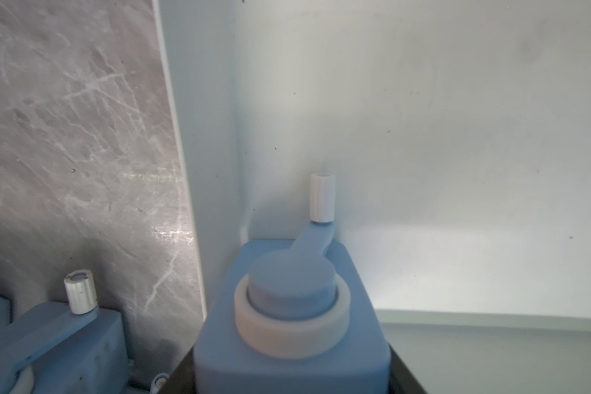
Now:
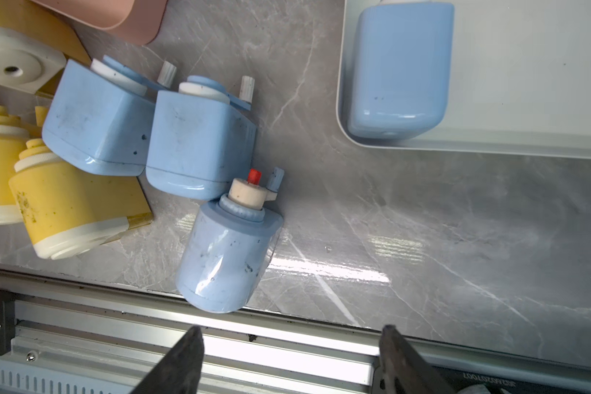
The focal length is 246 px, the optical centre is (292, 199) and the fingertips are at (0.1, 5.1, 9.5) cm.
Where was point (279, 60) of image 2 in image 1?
[131, 223]
